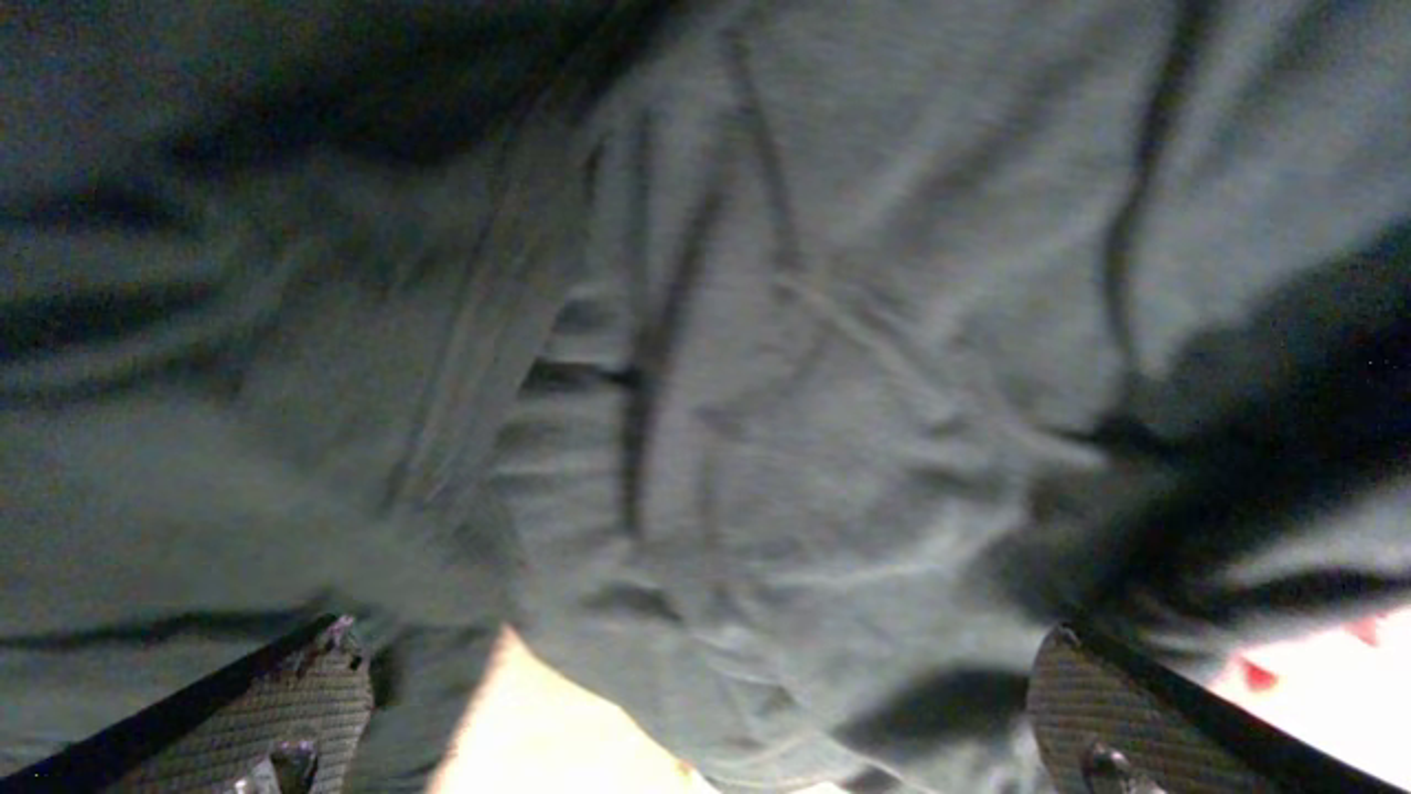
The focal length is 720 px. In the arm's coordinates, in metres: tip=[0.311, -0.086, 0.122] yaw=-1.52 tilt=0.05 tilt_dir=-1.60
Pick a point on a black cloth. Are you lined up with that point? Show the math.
Black cloth: at (962, 395)
Going straight down, the gripper lands at: (681, 327)
Error right in the picture ≈ 0.088 m
Error up in the picture ≈ -0.022 m
Picture right, in the arm's axes = (cos(yaw), sin(yaw)) = (cos(-1.52), sin(-1.52)) = (0.051, -0.999)
Picture up, in the arm's axes = (-sin(yaw), cos(yaw)) = (0.999, 0.051)
Move = error right · picture right + error up · picture up = 0.088 · (0.051, -0.999) + (-0.022) · (0.999, 0.051) = (-0.017, -0.089) m
Goal = tip + move = (0.311, -0.086) + (-0.017, -0.089) = (0.294, -0.175) m
Length of the move = √((-0.017)² + (-0.089)²) = 0.091 m
Lined up (within 0.02 m)? 0.091 ≥ 0.02, so no
